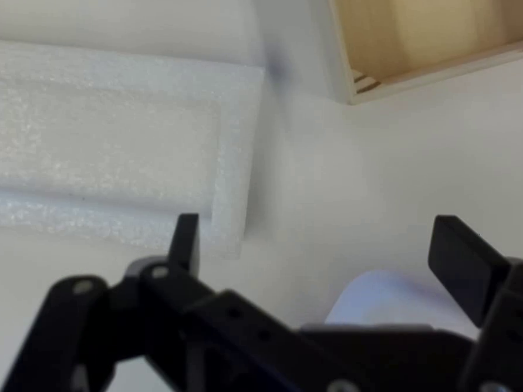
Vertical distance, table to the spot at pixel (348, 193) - 0.0 centimetres.
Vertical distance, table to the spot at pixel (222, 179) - 2.8 centimetres.
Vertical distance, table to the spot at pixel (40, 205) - 2.7 centimetres.
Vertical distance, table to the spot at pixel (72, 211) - 2.7 centimetres.
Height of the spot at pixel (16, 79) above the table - 1.8 centimetres.
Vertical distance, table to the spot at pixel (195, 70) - 2.7 centimetres.
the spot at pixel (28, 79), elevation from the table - 1.9 centimetres.
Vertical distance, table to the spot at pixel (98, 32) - 0.0 centimetres.
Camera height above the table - 27.2 centimetres.
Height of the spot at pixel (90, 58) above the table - 2.5 centimetres.
